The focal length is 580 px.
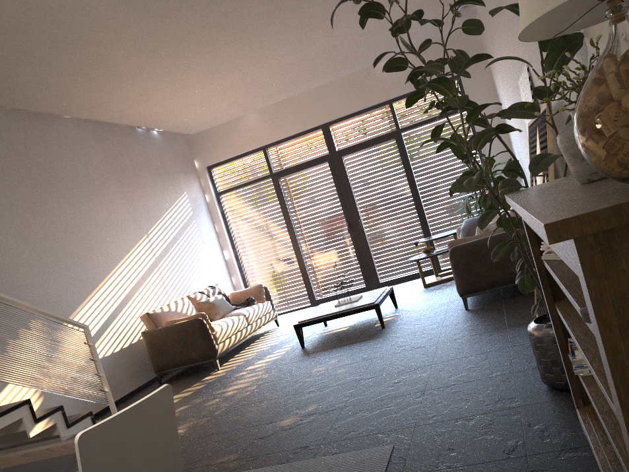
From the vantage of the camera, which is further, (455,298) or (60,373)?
(455,298)

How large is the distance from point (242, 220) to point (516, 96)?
565 cm

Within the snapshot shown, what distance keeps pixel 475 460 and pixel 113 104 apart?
19.8ft

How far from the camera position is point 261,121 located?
10025mm

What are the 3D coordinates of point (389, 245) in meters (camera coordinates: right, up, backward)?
(1.25, -0.17, -9.81)

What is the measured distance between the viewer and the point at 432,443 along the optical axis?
3072 millimetres

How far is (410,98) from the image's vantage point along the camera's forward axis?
3.93 meters

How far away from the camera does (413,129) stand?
31.2 feet

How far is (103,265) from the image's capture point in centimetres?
725

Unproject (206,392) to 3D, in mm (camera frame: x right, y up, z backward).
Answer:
(-1124, -1623, -5992)

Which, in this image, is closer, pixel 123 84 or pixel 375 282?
pixel 123 84

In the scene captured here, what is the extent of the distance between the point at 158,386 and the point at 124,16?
4.28 m

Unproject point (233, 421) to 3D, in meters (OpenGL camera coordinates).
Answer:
(-0.65, -1.49, -4.64)

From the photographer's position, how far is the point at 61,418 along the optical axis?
187 inches

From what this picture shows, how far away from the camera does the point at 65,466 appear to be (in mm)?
2134

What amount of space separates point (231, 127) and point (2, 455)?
318 inches

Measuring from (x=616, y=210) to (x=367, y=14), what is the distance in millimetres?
3319

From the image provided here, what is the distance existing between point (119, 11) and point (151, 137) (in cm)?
457

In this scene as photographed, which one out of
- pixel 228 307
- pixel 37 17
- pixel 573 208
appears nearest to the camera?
pixel 573 208

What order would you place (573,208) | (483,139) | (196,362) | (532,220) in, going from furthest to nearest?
1. (196,362)
2. (483,139)
3. (532,220)
4. (573,208)

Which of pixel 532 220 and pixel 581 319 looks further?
pixel 581 319

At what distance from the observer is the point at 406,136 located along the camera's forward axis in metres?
9.56

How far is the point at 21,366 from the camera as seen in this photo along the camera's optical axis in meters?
4.47
